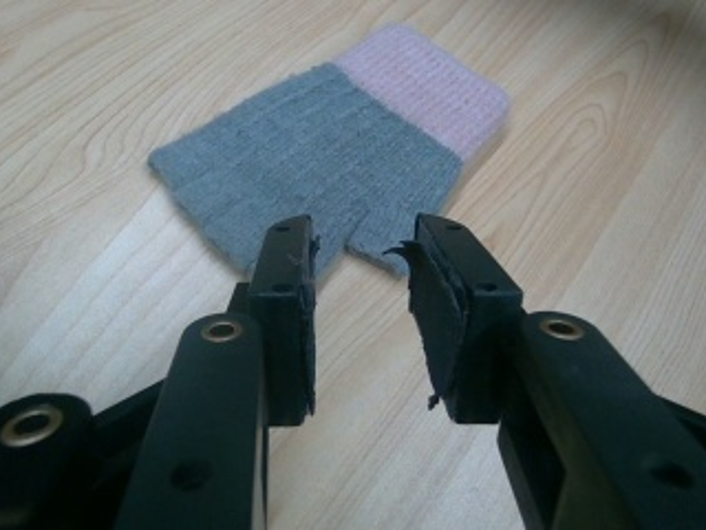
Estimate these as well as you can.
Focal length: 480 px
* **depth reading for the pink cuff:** 230mm
